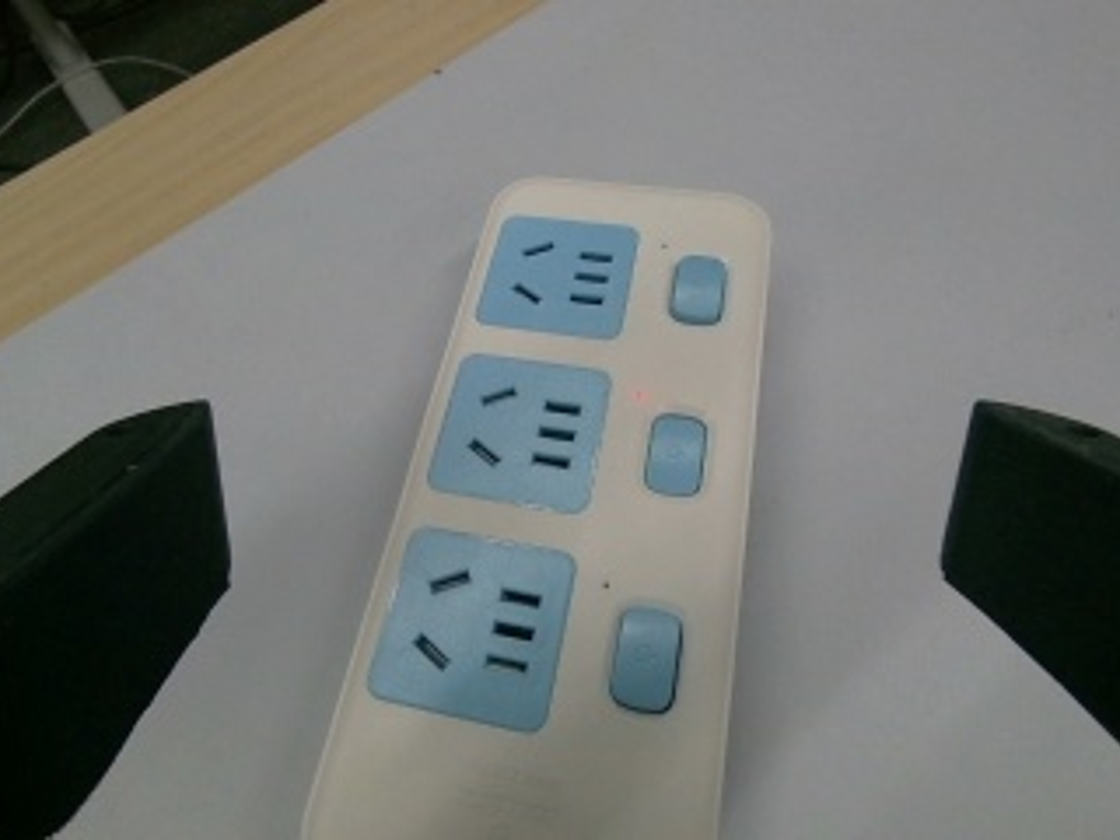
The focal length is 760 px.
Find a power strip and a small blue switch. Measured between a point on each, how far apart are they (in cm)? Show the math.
Power strip: pixel (530, 722), depth ≈ 13.5 cm
Small blue switch: pixel (649, 638), depth ≈ 13.9 cm
Offset across the image ≈ 2.6 cm
Depth offset = 13.9 - 13.5 = 0.4 cm
Total distance = √(offset across the image² + depth offset²) = √(2.6² + 0.4²) = 2.6 cm
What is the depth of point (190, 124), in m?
0.293
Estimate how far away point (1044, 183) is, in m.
0.216
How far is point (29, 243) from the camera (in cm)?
27.2
